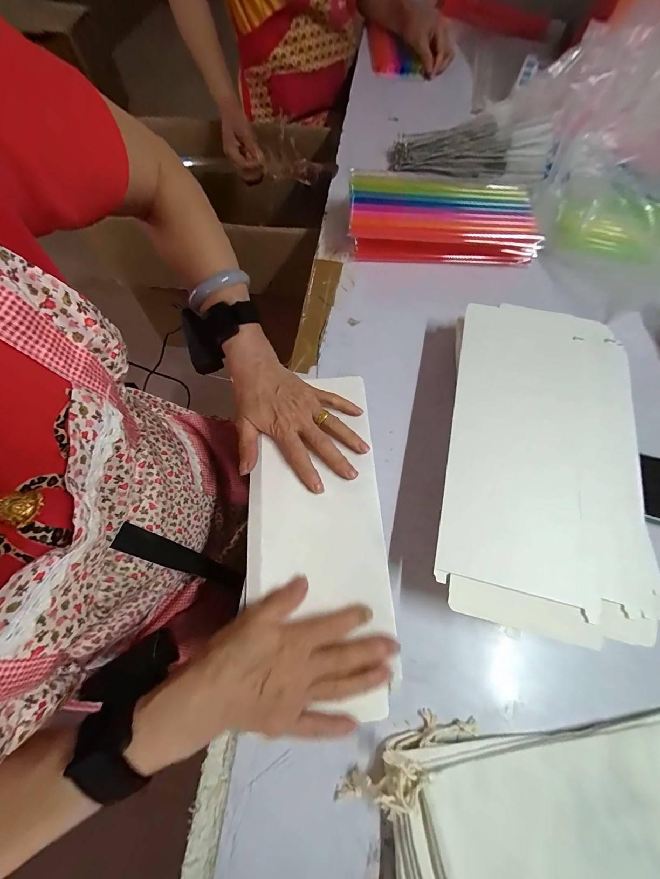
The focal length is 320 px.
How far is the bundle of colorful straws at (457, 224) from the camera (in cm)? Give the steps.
Edge pixels: (348, 226), (542, 236)
Actual size ≈ 28.7 cm
Apparent size = √((542 - 348)² + (236 - 226)²) = 194 px
Distance = focal length × actual size / apparent size = 320 × 28.7 / 194 = 47.3 cm
